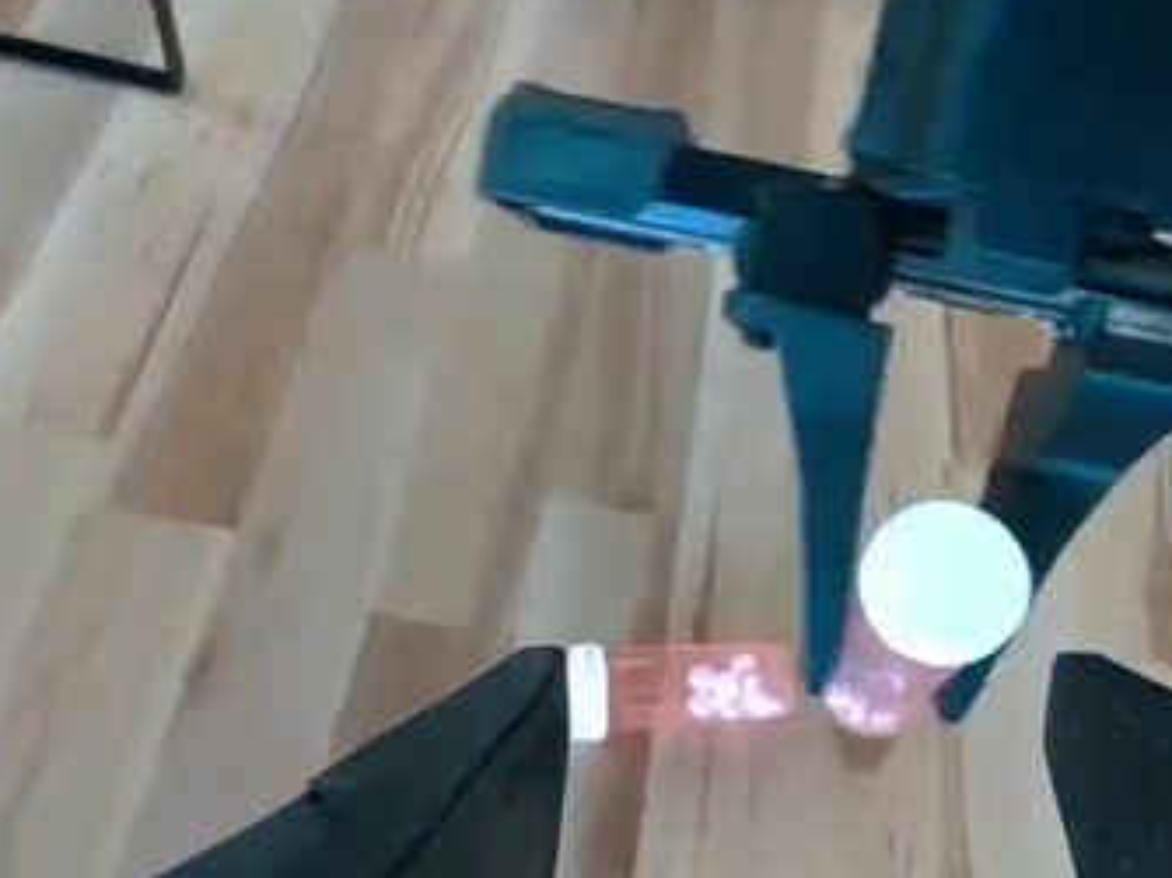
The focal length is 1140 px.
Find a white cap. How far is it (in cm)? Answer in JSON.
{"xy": [942, 582], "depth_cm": 18.3}
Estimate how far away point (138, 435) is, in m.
0.345
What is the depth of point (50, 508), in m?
0.328
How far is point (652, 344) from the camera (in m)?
0.400
